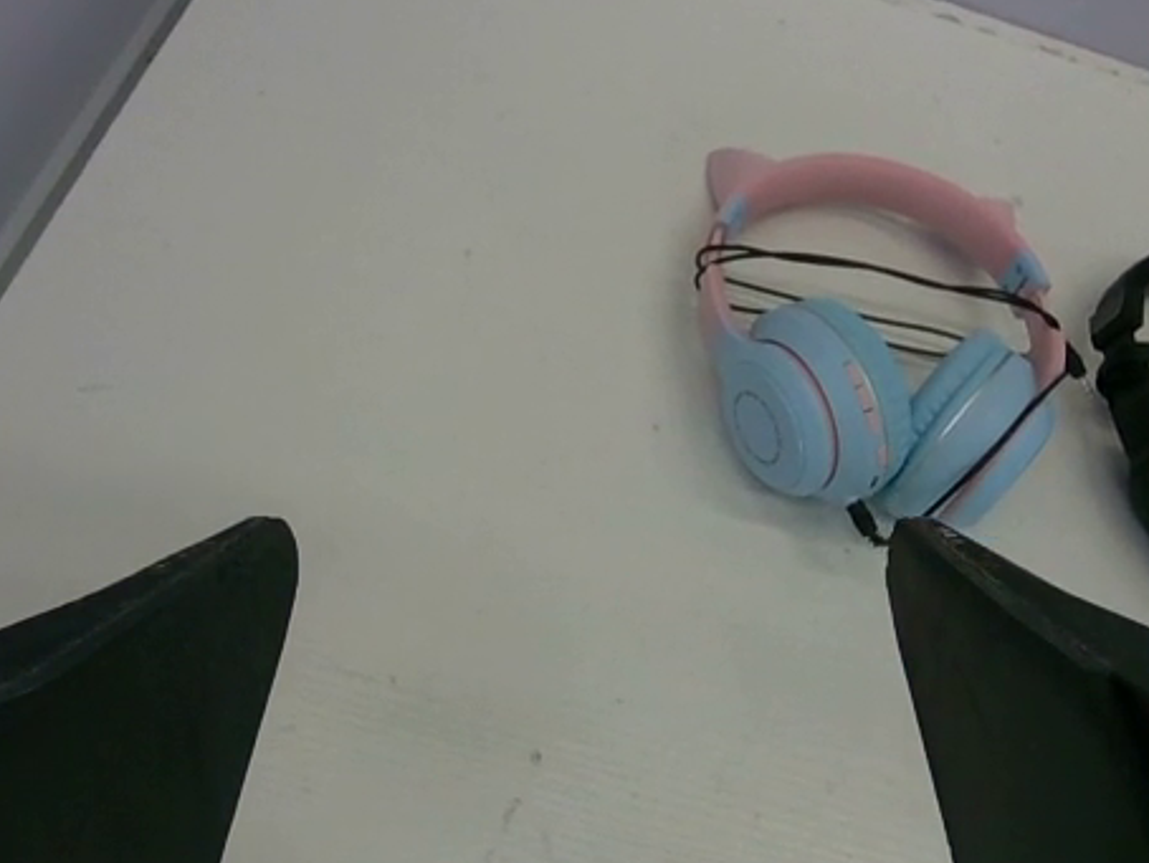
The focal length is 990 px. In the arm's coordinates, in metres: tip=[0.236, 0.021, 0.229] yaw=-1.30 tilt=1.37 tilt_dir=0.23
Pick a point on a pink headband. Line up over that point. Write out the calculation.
Pink headband: pixel (752, 186)
Spot straight below the gripper: (472, 779)
Error right in the picture ≈ 0.116 m
Error up in the picture ≈ 0.282 m
Picture right, in the arm's axes = (cos(yaw), sin(yaw)) = (cos(-1.30), sin(-1.30)) = (0.267, -0.964)
Picture up, in the arm's axes = (-sin(yaw), cos(yaw)) = (0.964, 0.267)
Move = error right * picture right + error up * picture up = 0.116 * (0.267, -0.964) + 0.282 * (0.964, 0.267) = (0.303, -0.037) m
Goal = tip + move = (0.236, 0.021) + (0.303, -0.037) = (0.539, -0.016) m
Distance to move = sqrt(0.303^2 + (-0.037)^2) = 0.305 m
Lined up before the move (within 0.02 m)? 0.305 >= 0.02, so no
